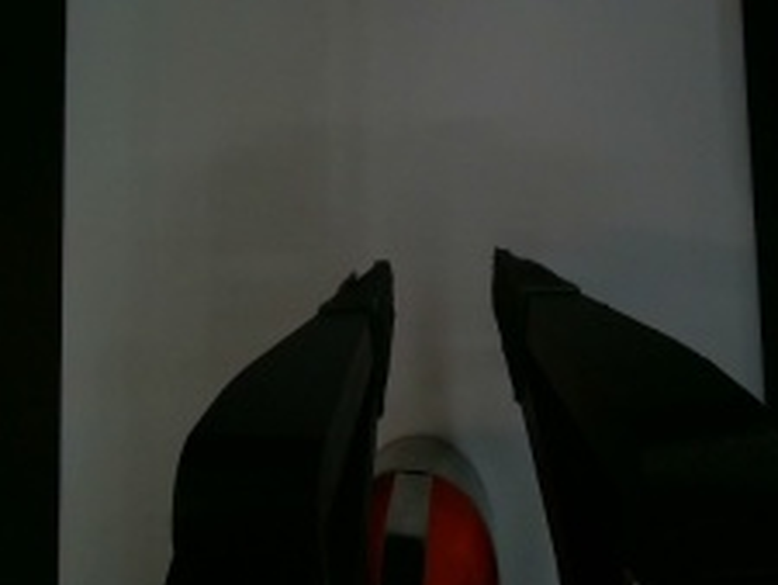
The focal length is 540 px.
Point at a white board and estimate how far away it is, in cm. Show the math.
Position in the image: (389, 22)
Endpoints: (67, 218), (752, 218)
Span in the image = 752 - 67 = 685 px
Actual span ≈ 27.5 cm
Distance = focal length * actual span / span in the image = 540 * 27.5 / 685 = 21.7 cm
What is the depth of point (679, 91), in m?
0.209
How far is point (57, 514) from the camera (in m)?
0.218
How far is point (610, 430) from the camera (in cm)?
7.8
